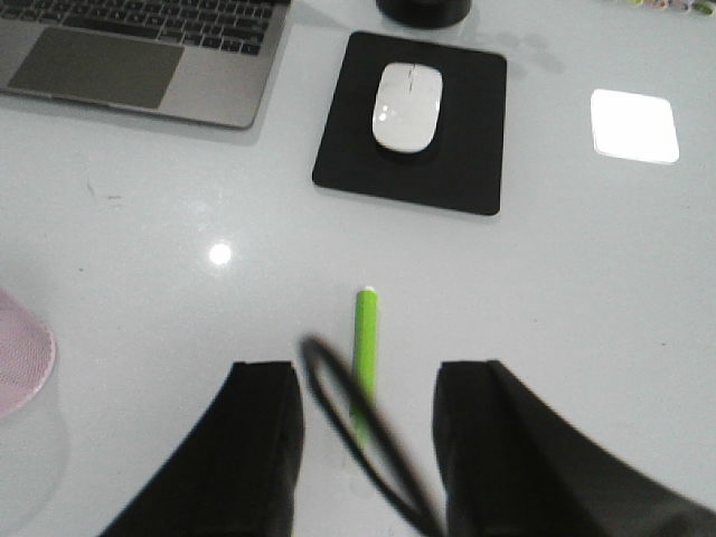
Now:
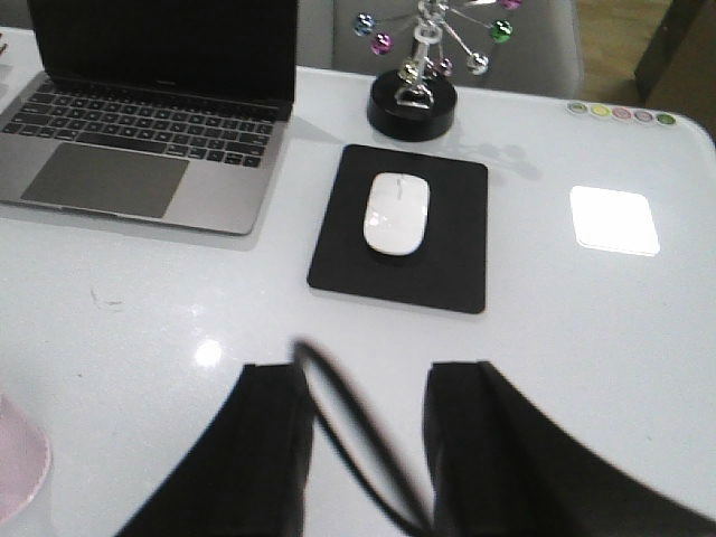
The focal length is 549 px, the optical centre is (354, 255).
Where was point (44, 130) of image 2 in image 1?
[27, 13]
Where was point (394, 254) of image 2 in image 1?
[404, 151]
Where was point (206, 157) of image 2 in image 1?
[202, 43]
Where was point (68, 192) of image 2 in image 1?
[57, 80]
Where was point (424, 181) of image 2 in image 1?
[438, 73]
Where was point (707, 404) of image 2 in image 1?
out of view
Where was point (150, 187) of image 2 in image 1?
[143, 75]
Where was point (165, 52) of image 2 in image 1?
out of view
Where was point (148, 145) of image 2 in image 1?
[139, 30]
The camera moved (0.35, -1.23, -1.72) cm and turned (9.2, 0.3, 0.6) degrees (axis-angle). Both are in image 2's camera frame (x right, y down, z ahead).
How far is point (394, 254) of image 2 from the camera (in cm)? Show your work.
In image 1: (404, 151)
Lens distortion: small
Corrected for the turn = (404, 151) rotated by (-9.2, -0.3, -0.6) degrees = (400, 240)
Disparity in y = 240 - 254 = -14 px
Pixels from centre = 240 - 255 = -15 px
Depth = (focal length * move down - pixels from centre * move ahead) / disparity = (549 * (-1.23) - (-15) * (-1.72)) / (-14) = (-675.27 - 25.8) / (-14) = -701.07 / (-14) = 50.1 cm
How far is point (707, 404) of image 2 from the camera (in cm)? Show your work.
In image 1: out of view, so can't triangulate
Depth ~ 45.2 cm
